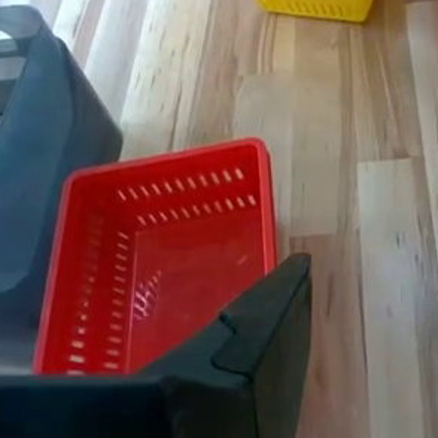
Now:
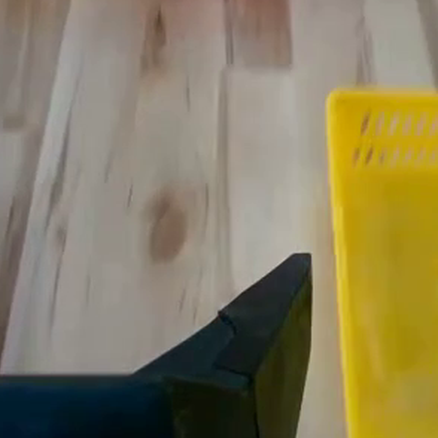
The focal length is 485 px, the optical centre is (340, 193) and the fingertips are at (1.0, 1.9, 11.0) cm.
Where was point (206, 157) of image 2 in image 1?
out of view
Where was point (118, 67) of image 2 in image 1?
out of view
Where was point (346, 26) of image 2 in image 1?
out of view
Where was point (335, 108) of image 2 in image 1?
out of view
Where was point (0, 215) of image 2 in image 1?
[412, 224]
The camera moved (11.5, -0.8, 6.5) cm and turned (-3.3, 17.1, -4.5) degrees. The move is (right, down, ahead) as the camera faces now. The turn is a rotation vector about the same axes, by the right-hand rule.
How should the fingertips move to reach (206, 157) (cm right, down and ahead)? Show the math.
In image 1: out of view, so can't triangulate
Depth ≈ 25.5 cm
Right of the camera = (x - centre x) · depth / focal length = (206 - 340) · 25.5 / 485 = -7.0 cm
Down from the camera = (y - centre y) · depth / focal length = (157 - 193) · 25.5 / 485 = -1.9 cm
From the fingertips = (right, down, depth) - fingertips = (-7.0, -1.9, 25.5) - (1.0, 1.9, 11.0) = (-8.0, -3.8, 14.5) cm
Would the fingertips close on that exact spot? no
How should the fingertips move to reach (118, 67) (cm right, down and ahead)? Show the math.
In image 1: out of view, so can't triangulate
Depth ≈ 27.0 cm
Right of the camera ≈ -12.5 cm
Down from the camera ≈ -7.1 cm
From the fingertips = (right, down, depth) - fingertips = (-12.5, -7.1, 27.0) - (1.0, 1.9, 11.0) = (-13.5, -9.0, 16.0) cm
Would the fingertips close on that exact spot? no
